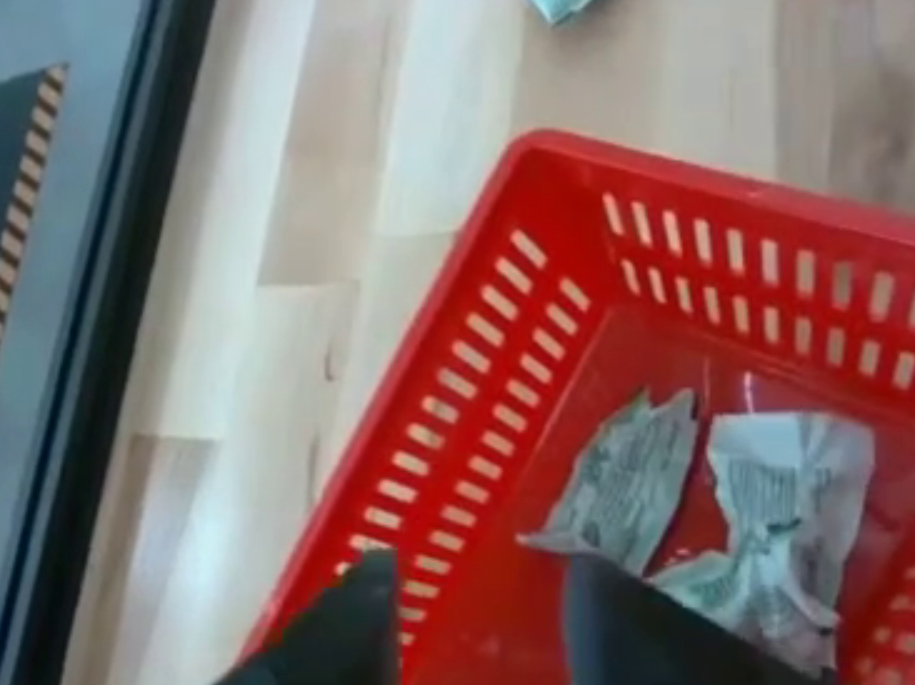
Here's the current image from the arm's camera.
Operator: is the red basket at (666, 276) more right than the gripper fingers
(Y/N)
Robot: Y
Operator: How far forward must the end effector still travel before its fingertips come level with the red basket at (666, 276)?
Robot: ~89 millimeters
